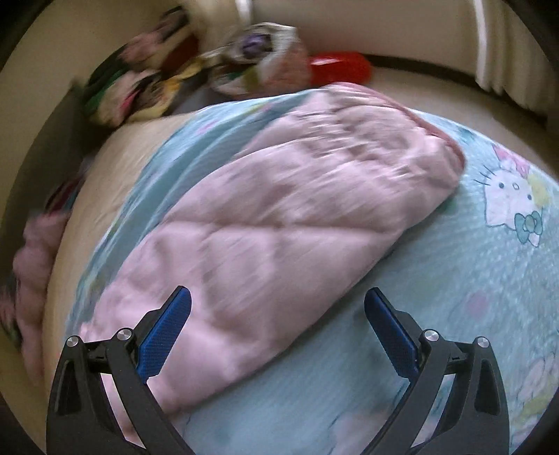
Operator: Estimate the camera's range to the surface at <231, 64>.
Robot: 90.1cm from the camera.
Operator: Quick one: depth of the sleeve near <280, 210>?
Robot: That's 12.7cm.
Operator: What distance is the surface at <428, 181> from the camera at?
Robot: The surface at <428, 181> sits about 9.7cm away.
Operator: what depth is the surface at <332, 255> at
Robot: Maybe 10.3cm.
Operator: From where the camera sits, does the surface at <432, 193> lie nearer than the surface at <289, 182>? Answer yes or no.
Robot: yes
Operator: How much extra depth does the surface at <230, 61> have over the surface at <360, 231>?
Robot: Looks like 79.0cm.
